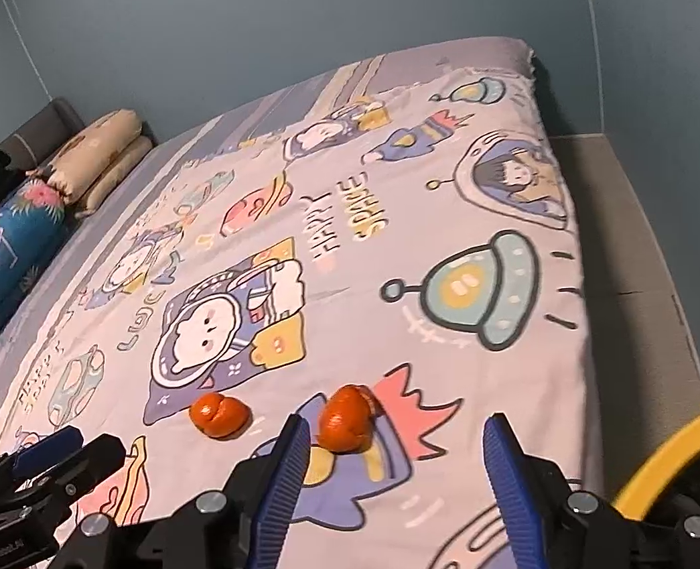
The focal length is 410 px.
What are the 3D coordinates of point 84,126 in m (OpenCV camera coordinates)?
(-1.615, -0.966, 1.961)

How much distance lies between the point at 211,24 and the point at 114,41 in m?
0.597

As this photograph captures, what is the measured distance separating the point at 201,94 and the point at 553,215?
1.769 m

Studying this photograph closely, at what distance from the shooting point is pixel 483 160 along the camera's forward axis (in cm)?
57.9

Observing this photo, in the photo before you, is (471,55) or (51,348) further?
(471,55)

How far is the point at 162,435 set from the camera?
0.440 metres

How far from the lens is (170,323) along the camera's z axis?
0.609m

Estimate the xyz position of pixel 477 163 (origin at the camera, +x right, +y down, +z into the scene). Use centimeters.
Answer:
(18.7, -18.4, 57.8)

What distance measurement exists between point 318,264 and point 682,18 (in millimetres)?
816

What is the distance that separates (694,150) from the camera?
22.63 inches

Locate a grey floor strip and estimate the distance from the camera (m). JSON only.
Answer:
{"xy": [634, 257], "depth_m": 0.912}

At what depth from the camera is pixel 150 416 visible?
0.474 meters

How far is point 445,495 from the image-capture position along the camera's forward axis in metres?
0.272

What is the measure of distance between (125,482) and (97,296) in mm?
569

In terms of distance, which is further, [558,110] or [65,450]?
[558,110]

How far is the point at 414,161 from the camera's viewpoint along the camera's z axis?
0.644m

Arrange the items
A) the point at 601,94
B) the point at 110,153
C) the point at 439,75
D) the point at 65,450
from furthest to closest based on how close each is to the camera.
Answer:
the point at 110,153 > the point at 601,94 > the point at 439,75 > the point at 65,450

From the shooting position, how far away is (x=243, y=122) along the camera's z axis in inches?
54.73
